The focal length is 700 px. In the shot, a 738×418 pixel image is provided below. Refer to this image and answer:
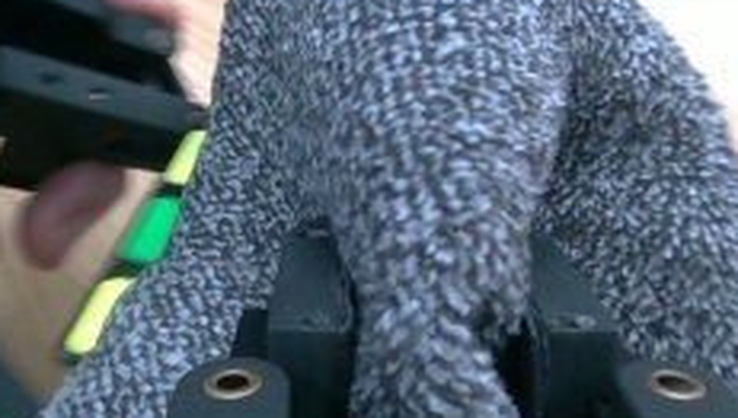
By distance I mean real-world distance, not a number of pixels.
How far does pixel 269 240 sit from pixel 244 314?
14mm

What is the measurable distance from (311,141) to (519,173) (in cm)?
2.8

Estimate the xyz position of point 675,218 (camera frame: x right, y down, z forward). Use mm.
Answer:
(44, 1, 100)

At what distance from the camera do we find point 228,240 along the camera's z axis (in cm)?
9.9

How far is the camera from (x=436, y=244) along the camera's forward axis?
0.075m

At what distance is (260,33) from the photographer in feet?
0.338

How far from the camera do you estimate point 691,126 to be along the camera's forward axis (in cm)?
10.5

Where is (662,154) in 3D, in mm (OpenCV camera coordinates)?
(44, -8, 105)

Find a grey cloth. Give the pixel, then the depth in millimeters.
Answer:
(448,151), 80 millimeters

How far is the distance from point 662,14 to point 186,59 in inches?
8.63

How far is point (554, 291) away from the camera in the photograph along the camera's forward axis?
0.081m

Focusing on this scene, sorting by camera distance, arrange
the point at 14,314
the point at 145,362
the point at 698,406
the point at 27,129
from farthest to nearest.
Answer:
1. the point at 14,314
2. the point at 27,129
3. the point at 145,362
4. the point at 698,406

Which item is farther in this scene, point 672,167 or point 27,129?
point 27,129

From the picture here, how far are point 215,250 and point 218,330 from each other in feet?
0.041

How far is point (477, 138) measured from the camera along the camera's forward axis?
0.081 meters

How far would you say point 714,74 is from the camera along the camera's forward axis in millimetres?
293

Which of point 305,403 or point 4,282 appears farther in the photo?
point 4,282

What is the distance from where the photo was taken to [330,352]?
73 millimetres
